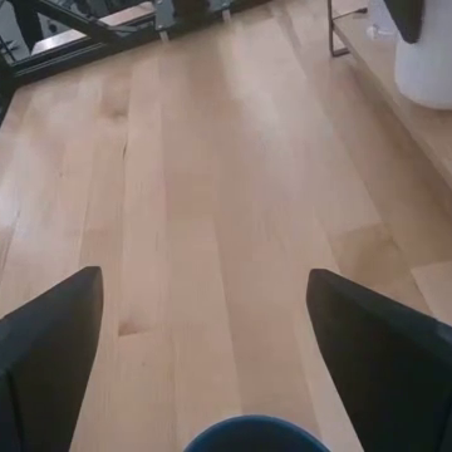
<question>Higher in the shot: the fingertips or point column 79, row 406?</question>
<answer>The fingertips are higher in the shot.</answer>
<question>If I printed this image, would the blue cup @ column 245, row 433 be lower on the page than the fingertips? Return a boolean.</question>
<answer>True.</answer>
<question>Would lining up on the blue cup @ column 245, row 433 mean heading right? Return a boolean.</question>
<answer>true</answer>
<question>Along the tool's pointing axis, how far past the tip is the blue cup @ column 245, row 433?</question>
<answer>Looks like 4 centimetres.</answer>
